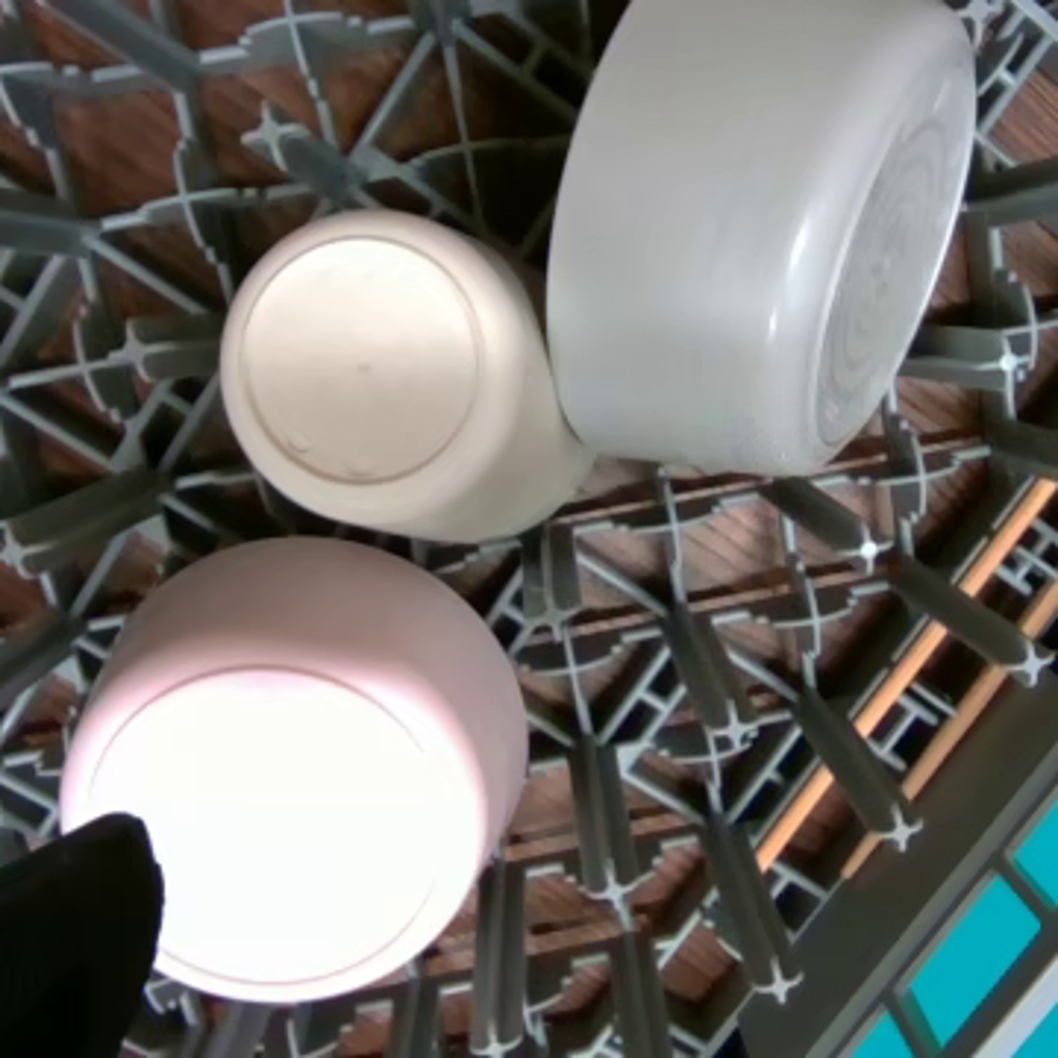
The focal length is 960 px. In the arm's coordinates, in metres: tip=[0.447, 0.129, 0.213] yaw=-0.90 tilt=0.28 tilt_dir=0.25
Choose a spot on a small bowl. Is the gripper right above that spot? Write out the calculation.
Small bowl: pixel (777, 121)
Where the gripper would land: (543, 514)
Gap right in the picture ≈ 0.036 m
Gap up in the picture ≈ 0.087 m
Picture right, in the arm's axes = (cos(yaw), sin(yaw)) = (cos(-0.90), sin(-0.90)) = (0.622, -0.783)
Picture up, in the arm's axes = (-sin(yaw), cos(yaw)) = (0.783, 0.622)
Move = gap right * picture right + gap up * picture up = 0.036 * (0.622, -0.783) + 0.087 * (0.783, 0.622) = (0.091, 0.026) m
New position = tip + move = (0.447, 0.129) + (0.091, 0.026) = (0.538, 0.155) m
Distance to move = sqrt(0.091^2 + 0.026^2) = 0.095 m
Lined up (within 0.02 m)? 0.095 >= 0.02, so no
